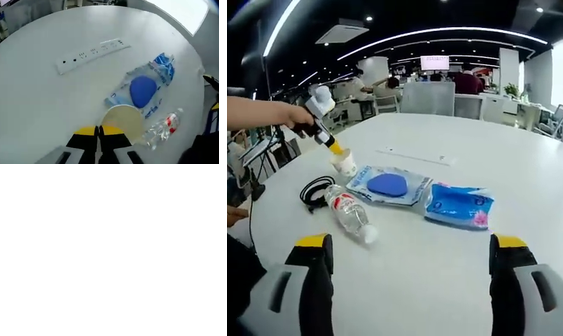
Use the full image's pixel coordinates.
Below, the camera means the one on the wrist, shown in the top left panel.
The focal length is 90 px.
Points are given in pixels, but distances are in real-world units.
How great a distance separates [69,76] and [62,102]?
0.073 metres

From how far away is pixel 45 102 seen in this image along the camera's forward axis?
189 mm

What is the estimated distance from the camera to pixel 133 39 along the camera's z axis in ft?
1.144

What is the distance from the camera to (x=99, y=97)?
217mm

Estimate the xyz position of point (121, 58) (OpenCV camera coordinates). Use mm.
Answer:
(41, -75, 282)

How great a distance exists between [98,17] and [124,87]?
42.9 centimetres

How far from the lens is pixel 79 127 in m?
0.181

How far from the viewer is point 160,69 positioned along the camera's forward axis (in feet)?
0.889

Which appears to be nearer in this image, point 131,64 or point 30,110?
point 30,110

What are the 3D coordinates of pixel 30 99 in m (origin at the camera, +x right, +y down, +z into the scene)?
(-0.227, 0.052, 0.179)

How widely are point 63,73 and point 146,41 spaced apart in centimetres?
37.6

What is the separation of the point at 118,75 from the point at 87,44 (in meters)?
0.157

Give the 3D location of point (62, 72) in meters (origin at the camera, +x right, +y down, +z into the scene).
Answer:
(-0.133, -0.027, 0.229)

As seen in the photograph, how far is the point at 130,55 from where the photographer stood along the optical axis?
0.298 meters

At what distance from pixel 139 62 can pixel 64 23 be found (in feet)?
1.355

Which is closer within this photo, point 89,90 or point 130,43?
point 89,90

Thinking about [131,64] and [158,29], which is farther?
[158,29]

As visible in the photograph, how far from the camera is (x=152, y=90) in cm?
24.0

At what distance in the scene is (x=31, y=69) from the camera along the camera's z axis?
216 mm

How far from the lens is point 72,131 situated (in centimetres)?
17.3

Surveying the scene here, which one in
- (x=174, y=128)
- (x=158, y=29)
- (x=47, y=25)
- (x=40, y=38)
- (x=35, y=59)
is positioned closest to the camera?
(x=174, y=128)

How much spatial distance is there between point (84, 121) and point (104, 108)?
58mm

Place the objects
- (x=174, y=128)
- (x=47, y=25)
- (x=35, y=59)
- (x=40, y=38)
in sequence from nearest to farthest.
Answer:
(x=174, y=128) < (x=35, y=59) < (x=40, y=38) < (x=47, y=25)
